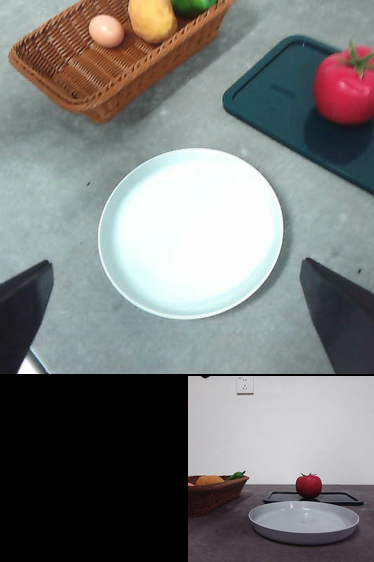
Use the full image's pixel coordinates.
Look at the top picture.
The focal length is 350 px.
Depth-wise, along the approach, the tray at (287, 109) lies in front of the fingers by 12.8 inches.
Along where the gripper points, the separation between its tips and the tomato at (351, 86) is 10.1 inches.
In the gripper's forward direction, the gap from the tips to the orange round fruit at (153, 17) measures 15.9 inches.
